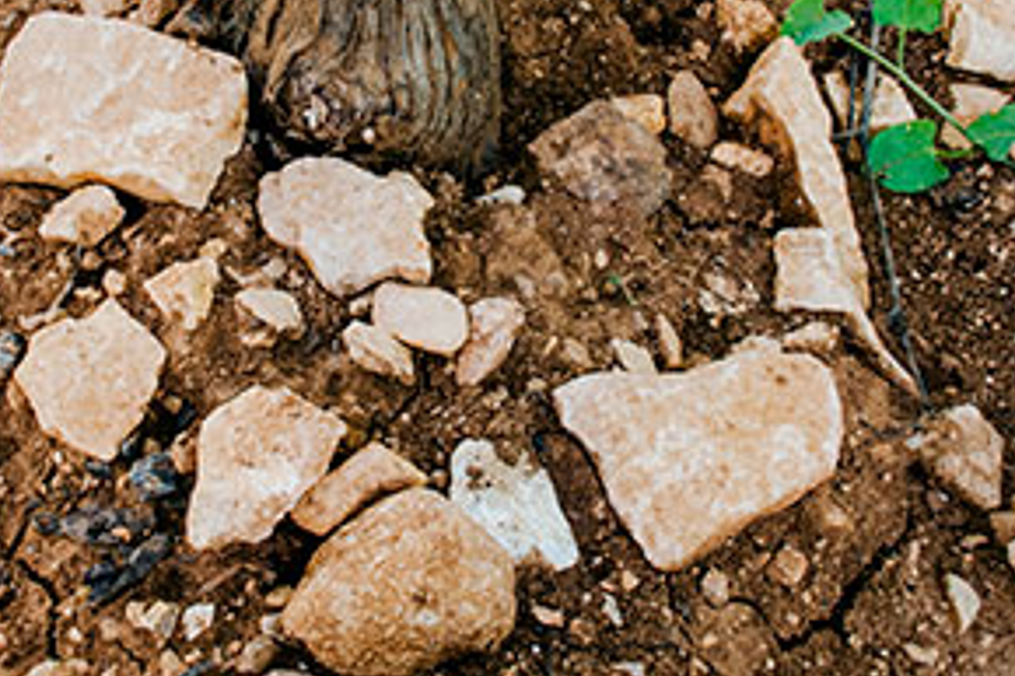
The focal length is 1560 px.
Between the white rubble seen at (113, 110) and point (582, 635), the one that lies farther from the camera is the white rubble seen at (113, 110).
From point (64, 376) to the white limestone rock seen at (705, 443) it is 9 in.
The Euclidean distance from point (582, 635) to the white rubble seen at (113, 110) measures 10 in.
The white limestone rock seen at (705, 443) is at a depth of 21 in.
